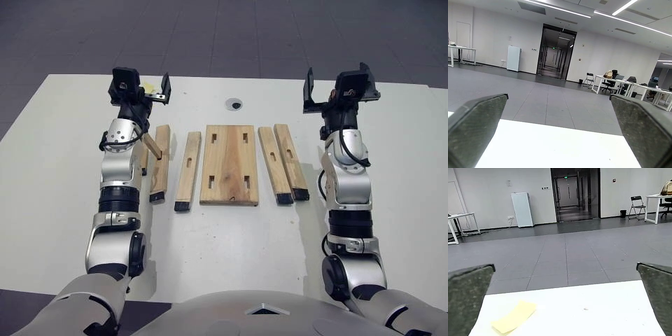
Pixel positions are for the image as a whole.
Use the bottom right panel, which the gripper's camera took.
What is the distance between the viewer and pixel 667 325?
0.218ft

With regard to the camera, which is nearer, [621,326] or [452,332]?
[452,332]

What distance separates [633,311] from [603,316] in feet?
0.219

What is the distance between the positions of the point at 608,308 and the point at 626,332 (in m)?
0.068

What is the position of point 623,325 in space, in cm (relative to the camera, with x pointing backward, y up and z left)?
(-27.1, -14.3, -12.4)

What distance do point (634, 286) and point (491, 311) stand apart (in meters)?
0.366

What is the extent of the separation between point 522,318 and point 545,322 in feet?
0.180

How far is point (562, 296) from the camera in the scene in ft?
1.245

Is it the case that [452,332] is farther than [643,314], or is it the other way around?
[643,314]

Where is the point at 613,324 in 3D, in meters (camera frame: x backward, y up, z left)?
(-0.274, -0.143, -0.106)

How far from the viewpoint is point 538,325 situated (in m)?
0.303

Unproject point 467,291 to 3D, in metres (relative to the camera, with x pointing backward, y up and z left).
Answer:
(-0.078, -0.020, 0.046)

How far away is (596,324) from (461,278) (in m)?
0.273

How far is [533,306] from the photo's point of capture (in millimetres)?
356

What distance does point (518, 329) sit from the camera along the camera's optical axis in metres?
0.298

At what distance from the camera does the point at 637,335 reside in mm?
244

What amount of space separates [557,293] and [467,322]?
330mm

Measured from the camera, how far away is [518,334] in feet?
0.945

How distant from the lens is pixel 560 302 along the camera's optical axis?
358 mm

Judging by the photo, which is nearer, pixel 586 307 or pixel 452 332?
pixel 452 332

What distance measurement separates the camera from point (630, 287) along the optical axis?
0.373m
